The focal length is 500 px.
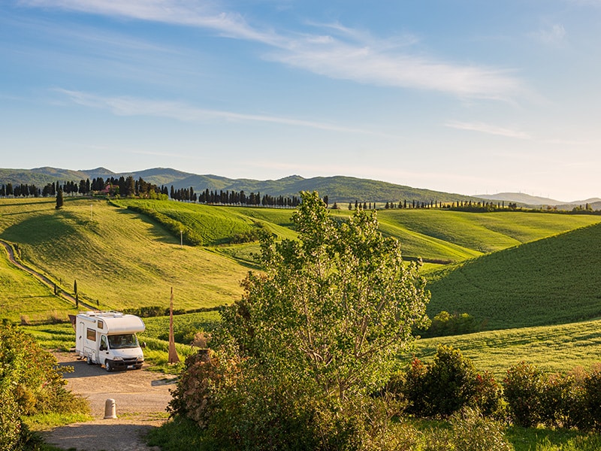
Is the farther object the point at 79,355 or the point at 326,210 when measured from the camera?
the point at 79,355

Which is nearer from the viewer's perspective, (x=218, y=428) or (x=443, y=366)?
(x=218, y=428)

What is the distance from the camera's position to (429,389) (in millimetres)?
19406

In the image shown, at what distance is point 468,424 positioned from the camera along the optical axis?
38.3 feet

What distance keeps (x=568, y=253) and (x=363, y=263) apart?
60.7 metres

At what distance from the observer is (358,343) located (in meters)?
14.3

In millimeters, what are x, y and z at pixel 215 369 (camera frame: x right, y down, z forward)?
(-2962, 5042, 17625)

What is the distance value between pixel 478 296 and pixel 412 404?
43.2 metres

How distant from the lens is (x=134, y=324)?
33.9m

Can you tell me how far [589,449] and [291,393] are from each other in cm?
847

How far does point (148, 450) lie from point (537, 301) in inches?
1822

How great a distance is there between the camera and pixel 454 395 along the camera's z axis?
18844 millimetres

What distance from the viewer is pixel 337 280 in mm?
14305

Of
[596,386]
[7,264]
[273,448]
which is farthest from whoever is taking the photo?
[7,264]

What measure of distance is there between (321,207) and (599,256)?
58.9 meters

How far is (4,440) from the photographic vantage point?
42.9ft

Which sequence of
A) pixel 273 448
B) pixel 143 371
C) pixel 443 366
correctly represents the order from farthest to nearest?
pixel 143 371
pixel 443 366
pixel 273 448

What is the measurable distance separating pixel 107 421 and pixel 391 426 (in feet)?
39.4

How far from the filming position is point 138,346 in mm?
33812

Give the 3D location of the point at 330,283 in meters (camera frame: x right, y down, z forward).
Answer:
(0.84, 1.62, 14.17)

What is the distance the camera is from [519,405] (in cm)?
1753

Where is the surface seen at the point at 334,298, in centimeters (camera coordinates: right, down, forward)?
(96, 204, 1418)

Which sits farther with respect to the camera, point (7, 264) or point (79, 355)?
point (7, 264)
